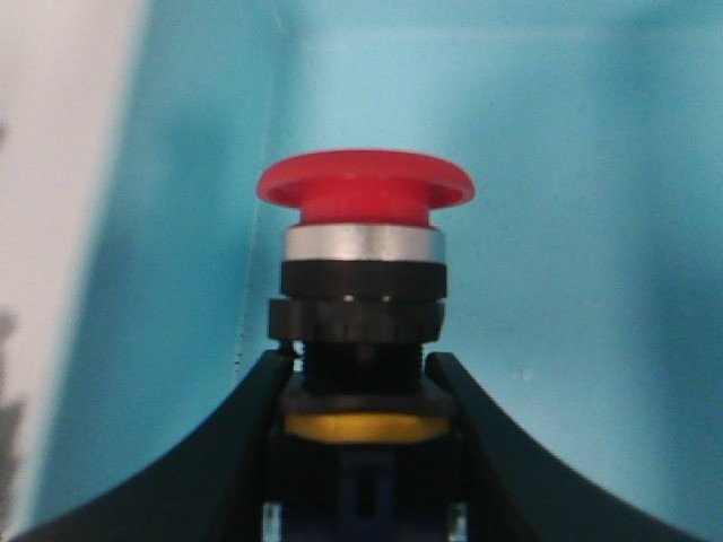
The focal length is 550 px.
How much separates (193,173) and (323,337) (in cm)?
11.1

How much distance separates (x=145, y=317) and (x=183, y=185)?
1.77 inches

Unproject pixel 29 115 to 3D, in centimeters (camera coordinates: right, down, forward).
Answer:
(-16.0, -6.9, 27.3)

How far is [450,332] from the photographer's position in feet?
0.736

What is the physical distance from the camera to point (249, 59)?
0.230 metres

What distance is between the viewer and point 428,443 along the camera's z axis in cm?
8.0

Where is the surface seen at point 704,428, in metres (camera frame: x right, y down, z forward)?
(0.129, 0.063, 0.209)

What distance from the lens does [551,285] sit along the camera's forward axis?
0.741ft

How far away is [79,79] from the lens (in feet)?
0.906

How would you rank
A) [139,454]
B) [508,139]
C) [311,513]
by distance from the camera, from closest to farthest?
1. [311,513]
2. [139,454]
3. [508,139]

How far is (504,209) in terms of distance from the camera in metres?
0.235

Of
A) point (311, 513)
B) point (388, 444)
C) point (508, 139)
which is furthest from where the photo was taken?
point (508, 139)

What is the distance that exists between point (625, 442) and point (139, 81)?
0.676ft

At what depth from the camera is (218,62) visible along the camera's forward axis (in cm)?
20.2

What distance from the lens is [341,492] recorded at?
0.079 metres

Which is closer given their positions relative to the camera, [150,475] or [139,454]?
[150,475]

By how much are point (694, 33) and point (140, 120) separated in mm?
235

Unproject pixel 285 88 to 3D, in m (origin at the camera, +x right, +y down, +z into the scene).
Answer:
(-0.034, -0.078, 0.257)

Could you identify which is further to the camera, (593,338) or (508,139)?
(508,139)

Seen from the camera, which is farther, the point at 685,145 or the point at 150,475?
the point at 685,145

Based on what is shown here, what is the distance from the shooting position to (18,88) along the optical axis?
27.8cm

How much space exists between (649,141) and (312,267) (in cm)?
19.7
